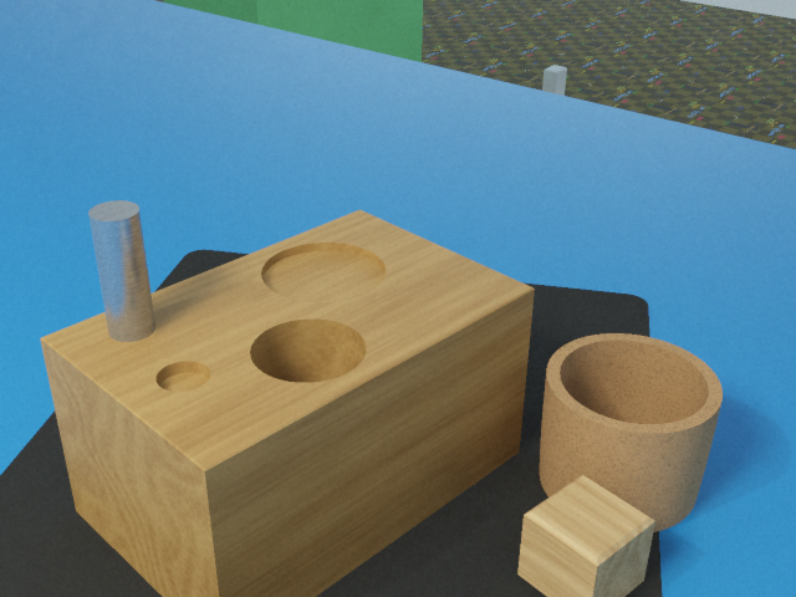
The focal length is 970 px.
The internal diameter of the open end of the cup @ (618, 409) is 5 centimeters.
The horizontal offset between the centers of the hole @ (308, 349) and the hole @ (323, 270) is 5 centimeters.
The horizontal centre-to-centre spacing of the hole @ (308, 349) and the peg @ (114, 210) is 5 centimeters.
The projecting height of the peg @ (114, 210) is 4 centimeters.
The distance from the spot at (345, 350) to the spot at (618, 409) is 11 centimeters.
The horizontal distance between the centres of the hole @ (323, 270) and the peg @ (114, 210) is 7 centimeters.
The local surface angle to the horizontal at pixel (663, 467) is 89 deg.
